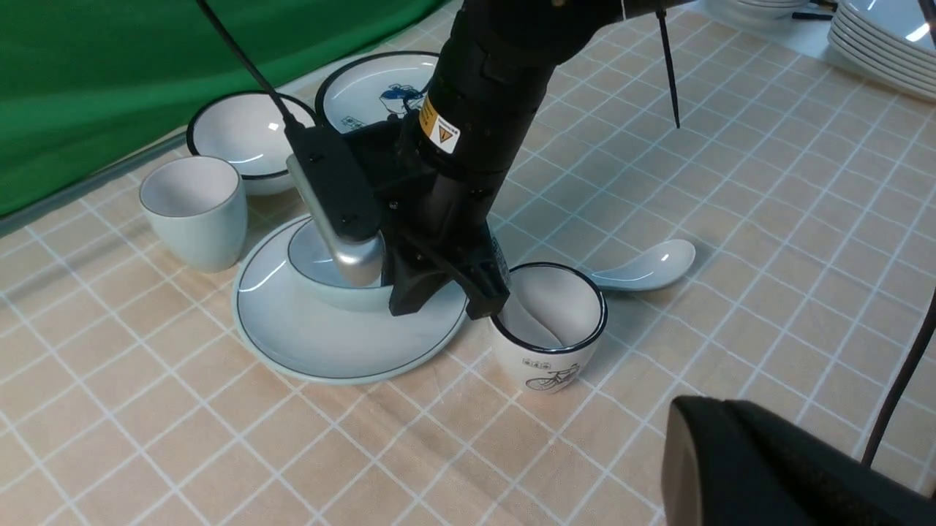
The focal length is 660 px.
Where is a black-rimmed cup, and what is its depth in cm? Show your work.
Location: (557, 302)
Edges: (520, 386), (571, 268)
Span in the image = sqrt((571 - 520)**2 + (386 - 268)**2) = 129 px
Real span ~ 8.7 cm
Distance from the camera = focal length * real span / span in the image = 660 * 8.7 / 129 = 44.5 cm
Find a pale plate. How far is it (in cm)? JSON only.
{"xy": [323, 344], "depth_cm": 48.4}
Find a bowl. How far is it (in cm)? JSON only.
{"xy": [235, 134], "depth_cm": 59.9}
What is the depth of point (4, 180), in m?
0.559
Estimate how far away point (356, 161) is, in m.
0.355
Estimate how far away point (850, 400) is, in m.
0.475
